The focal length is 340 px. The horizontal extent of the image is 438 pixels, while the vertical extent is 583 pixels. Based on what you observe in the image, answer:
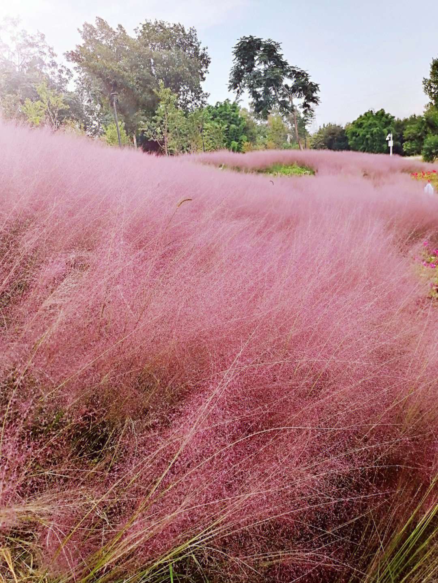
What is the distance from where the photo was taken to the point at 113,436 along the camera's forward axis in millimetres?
1067

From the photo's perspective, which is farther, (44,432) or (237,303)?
(237,303)

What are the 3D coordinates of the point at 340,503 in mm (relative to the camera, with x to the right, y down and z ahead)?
(375, 656, 1041)

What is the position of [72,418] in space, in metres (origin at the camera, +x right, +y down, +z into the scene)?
(-0.43, 0.37, 1.00)

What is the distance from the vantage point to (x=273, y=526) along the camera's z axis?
892 mm

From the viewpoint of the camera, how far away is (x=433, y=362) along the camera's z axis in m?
1.37

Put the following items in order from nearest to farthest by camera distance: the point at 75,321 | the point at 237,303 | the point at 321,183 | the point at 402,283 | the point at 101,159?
the point at 75,321 → the point at 237,303 → the point at 402,283 → the point at 101,159 → the point at 321,183

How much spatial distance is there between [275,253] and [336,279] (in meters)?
0.42

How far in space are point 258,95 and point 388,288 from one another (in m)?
8.93

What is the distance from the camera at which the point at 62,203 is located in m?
1.93

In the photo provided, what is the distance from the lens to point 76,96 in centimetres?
1133

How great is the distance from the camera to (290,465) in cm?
93

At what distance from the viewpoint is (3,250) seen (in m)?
1.59

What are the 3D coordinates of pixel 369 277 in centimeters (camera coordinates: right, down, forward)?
(96, -9, 214)

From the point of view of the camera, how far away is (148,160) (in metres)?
4.39

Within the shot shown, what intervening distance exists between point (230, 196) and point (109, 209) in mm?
1823

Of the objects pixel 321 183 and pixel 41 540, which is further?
pixel 321 183

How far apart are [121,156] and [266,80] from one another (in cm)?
653

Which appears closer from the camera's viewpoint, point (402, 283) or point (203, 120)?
point (402, 283)

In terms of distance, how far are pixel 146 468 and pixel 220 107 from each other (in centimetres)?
1533

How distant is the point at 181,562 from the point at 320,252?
1.75 meters

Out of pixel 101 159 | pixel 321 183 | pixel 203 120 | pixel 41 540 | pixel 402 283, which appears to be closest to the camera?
pixel 41 540

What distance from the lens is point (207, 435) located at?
0.95 meters
